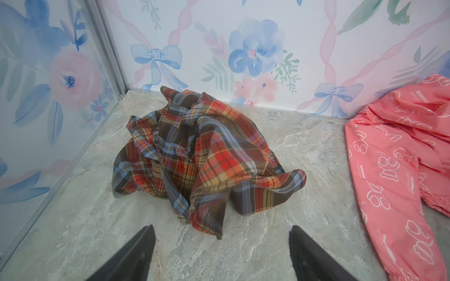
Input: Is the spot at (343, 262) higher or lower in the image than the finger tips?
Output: Lower.
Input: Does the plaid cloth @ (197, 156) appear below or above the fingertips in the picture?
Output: Above.
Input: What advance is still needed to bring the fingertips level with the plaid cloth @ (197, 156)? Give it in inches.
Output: About 5.9 inches.
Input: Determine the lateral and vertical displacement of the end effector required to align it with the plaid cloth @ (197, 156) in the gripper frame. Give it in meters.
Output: 0.035 meters to the left; 0.039 meters down.
